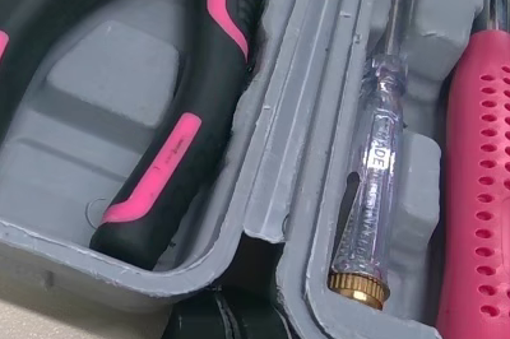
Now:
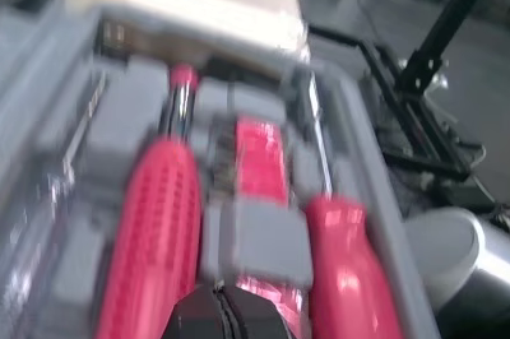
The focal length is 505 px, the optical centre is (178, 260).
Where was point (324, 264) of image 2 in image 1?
out of view
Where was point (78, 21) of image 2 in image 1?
out of view
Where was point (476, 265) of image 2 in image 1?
out of view
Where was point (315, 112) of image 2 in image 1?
out of view
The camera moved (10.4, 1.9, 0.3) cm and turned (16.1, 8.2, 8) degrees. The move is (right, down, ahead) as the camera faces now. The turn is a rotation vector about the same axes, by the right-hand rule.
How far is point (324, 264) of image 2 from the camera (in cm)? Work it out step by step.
Match in image 1: out of view, so can't triangulate
Depth by eye ≈ 13.4 cm
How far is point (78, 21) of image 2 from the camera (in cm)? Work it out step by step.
Match in image 1: out of view, so can't triangulate
Depth by eye ≈ 19.6 cm
